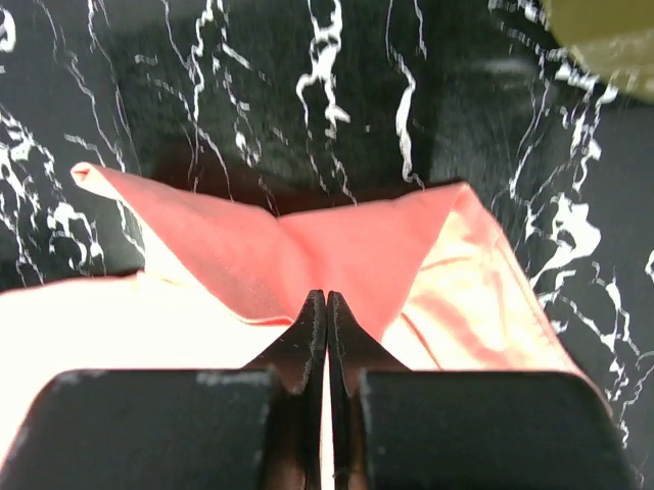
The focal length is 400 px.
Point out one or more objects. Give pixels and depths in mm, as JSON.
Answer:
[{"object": "shirt", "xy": [358, 246], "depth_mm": 231}]

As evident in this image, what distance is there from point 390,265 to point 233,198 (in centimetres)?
10.2

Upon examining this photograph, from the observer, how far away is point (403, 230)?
0.225 metres

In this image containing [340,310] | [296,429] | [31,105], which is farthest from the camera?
[31,105]

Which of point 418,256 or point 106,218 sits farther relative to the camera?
point 106,218

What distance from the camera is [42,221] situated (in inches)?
10.48

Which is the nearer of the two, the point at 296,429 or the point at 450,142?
the point at 296,429

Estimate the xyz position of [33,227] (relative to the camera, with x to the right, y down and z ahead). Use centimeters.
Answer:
(-20.3, -1.5, 26.9)

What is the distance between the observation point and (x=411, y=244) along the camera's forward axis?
0.224 m

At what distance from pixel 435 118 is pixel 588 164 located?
0.275ft

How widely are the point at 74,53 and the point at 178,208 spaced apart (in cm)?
11.6

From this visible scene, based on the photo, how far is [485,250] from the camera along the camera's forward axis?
0.738ft

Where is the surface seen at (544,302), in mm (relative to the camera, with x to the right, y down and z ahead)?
(128, 32, 239)

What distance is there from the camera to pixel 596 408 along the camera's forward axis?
32 millimetres

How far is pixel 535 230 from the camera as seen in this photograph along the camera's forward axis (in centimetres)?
22.4

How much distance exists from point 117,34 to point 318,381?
0.233 metres

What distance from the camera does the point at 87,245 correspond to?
0.268 meters

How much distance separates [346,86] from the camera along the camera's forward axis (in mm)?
211
